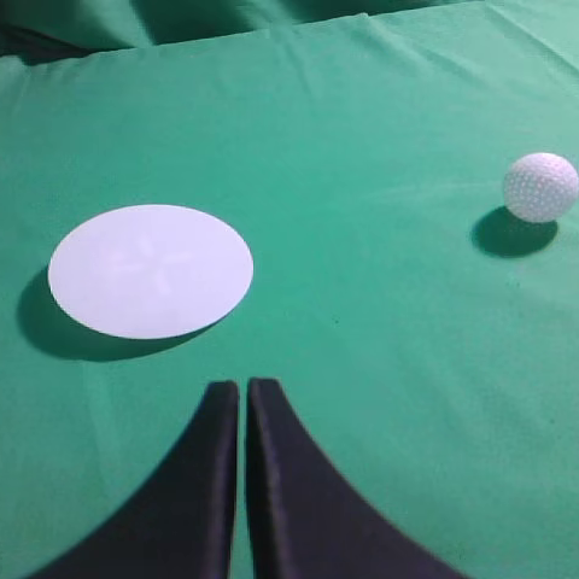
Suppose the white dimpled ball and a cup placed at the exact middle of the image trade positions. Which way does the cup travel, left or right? right
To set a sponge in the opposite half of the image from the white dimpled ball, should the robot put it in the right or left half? left
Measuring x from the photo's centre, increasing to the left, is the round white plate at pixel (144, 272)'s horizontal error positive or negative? positive
